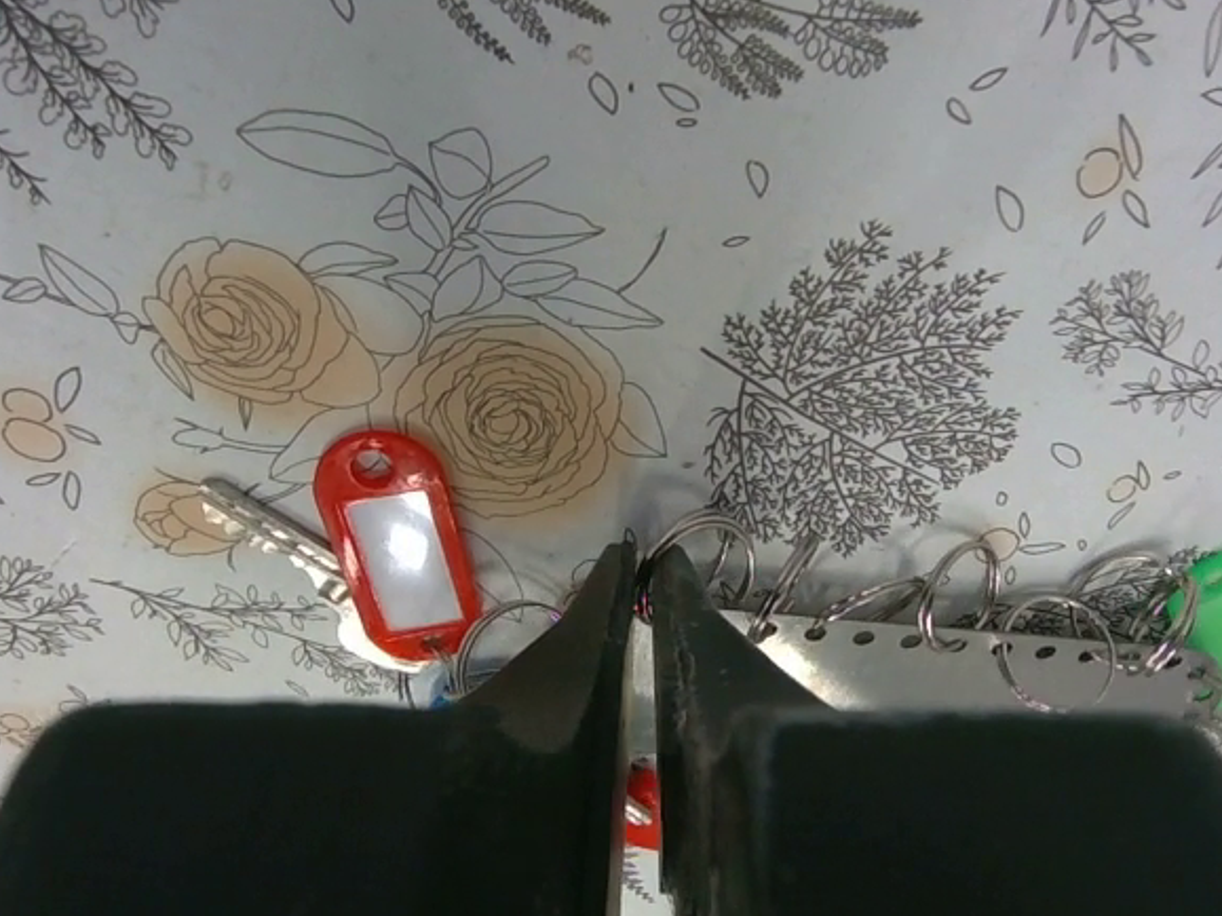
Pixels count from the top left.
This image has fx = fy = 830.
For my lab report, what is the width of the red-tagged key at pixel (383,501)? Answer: 0.9 inches
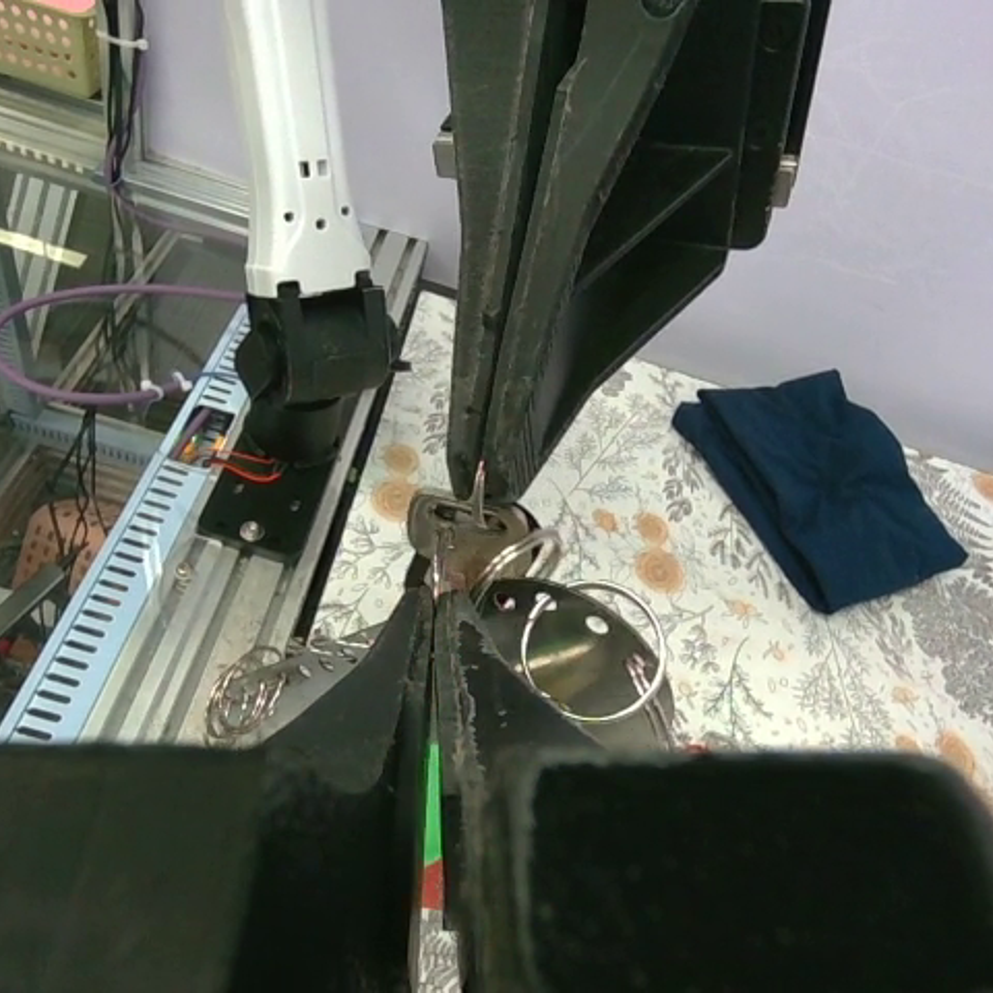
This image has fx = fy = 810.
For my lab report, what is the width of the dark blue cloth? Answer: 8.2 inches
